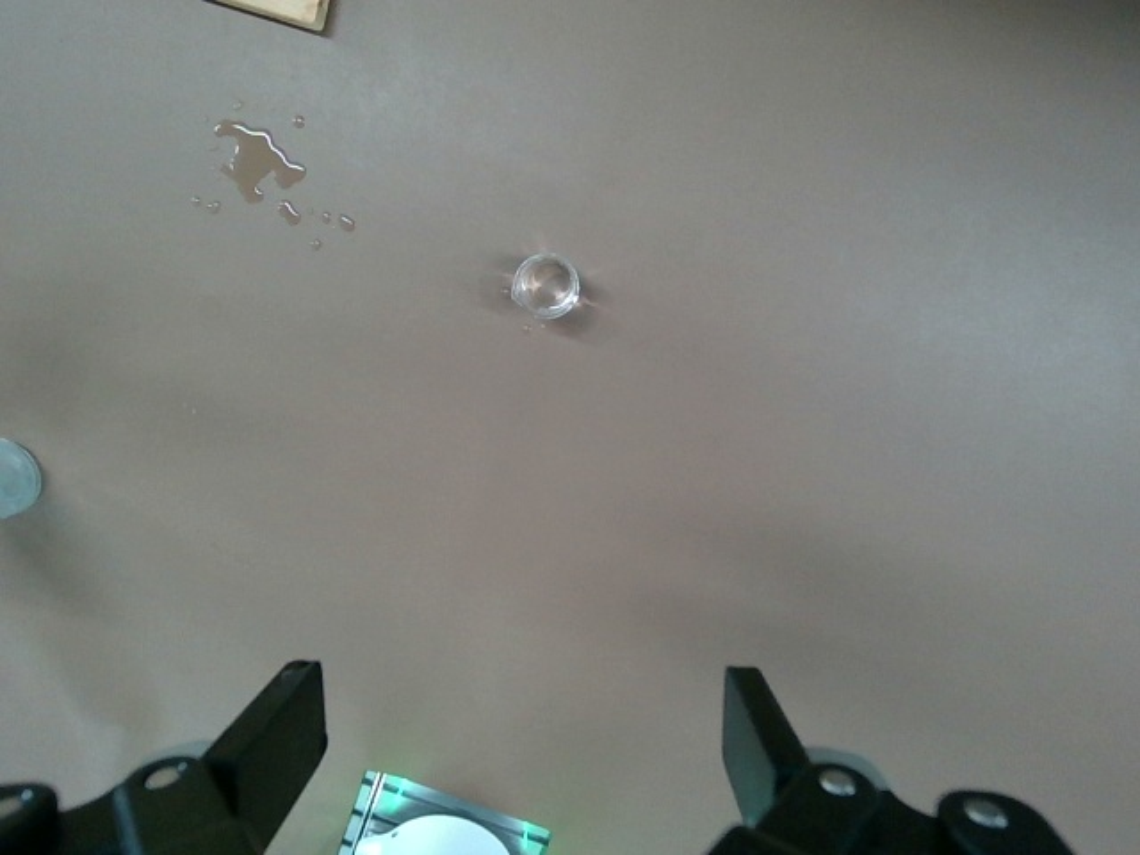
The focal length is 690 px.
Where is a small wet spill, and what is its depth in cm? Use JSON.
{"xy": [259, 159], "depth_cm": 56.5}
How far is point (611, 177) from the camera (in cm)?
55.4
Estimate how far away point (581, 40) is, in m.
0.533
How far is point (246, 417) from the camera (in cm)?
61.4
